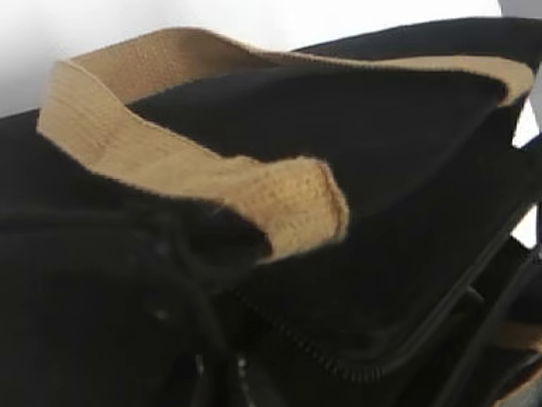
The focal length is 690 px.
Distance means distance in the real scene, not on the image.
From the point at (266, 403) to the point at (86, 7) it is 23.6 cm.
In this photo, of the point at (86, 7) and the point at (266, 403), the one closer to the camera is the point at (266, 403).
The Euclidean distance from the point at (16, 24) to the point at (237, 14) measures 13.3 cm.
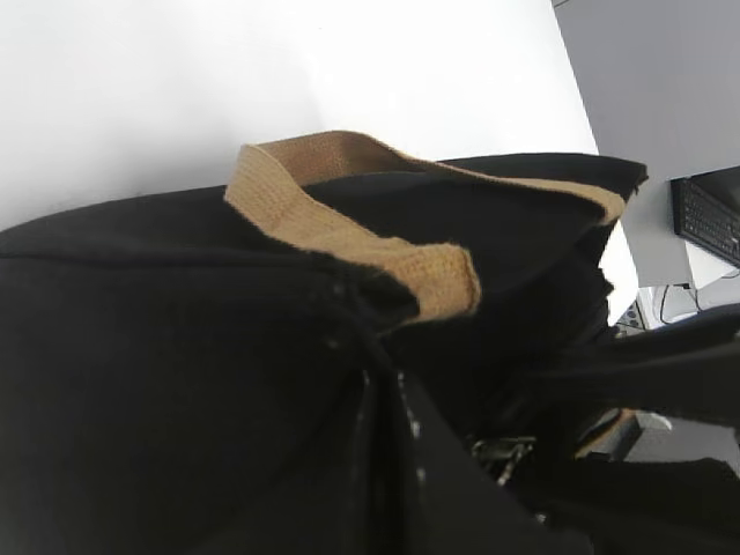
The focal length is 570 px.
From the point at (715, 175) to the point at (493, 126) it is 81.3 cm.
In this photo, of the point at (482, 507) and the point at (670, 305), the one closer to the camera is the point at (482, 507).
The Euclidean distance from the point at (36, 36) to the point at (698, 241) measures 114.1 cm.
